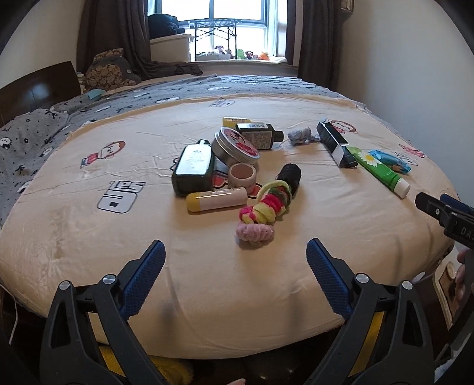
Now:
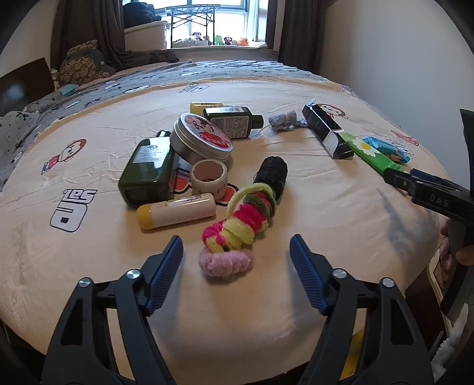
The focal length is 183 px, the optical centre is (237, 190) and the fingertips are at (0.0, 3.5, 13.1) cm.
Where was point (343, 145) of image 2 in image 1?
[349, 157]
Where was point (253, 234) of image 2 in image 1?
[274, 215]
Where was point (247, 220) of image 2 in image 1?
[270, 204]
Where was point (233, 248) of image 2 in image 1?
[260, 223]
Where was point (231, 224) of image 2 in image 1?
[259, 206]
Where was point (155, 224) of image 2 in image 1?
[201, 207]
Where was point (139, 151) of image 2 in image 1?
[186, 154]
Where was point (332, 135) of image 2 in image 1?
[339, 148]
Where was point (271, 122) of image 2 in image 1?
[289, 137]
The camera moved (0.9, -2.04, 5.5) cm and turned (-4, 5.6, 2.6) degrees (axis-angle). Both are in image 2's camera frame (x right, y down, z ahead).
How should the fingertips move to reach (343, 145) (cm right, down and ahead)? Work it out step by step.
In image 1: (349, 157)
Lens distortion: too large to triangulate
Depth ≈ 21.3 cm
Right of the camera ≈ 14.4 cm
Down from the camera ≈ -6.1 cm
From the fingertips = (right, down, depth) − fingertips = (14.4, -6.1, 21.3) − (0.0, 3.5, 13.1) = (14.4, -9.6, 8.2) cm
Is that point where the fingertips would close? no
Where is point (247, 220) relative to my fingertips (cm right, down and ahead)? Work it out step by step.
In image 1: (270, 204)
Lens distortion: small
With the camera's turn undone = (270, 204) rotated by (4, -5.6, -2.6) degrees = (252, 190)
Disparity in y = 190 − 220 = -30 px
Pixels from centre = 190 − 190 = 0 px
Depth = (focal length × move down − pixels from centre × move ahead) / disparity = (183 × (-2.04) − 0 × 5.5) / (-30) = (-373.32 − 0) / (-30) = -373.32 / (-30) = 12.4 cm
Right of the camera = (x − centre x) × depth / focal length = (247 − 237) × 12.4 / 183 = 0.7 cm
Down from the camera = (y − centre y) × depth / focal length = (220 − 190) × 12.4 / 183 = 2.0 cm
From the fingertips = (right, down, depth) − fingertips = (0.7, 2.0, 12.4) − (0.0, 3.5, 13.1) = (0.7, -1.5, -0.7) cm
Is that point where the fingertips would close? maybe
